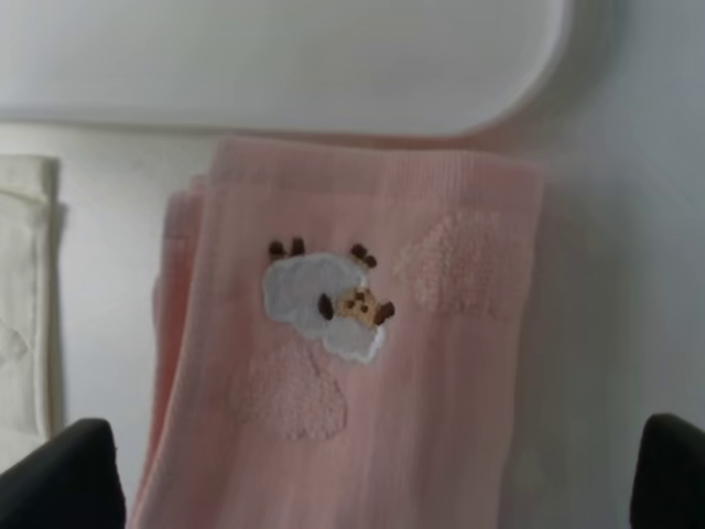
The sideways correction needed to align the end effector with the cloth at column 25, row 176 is 0.135 meters to the left.
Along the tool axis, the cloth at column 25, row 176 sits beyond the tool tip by 0.181 meters.
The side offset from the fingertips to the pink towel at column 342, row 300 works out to 0.004 meters to the left.
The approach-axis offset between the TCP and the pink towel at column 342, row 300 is 0.065 meters.
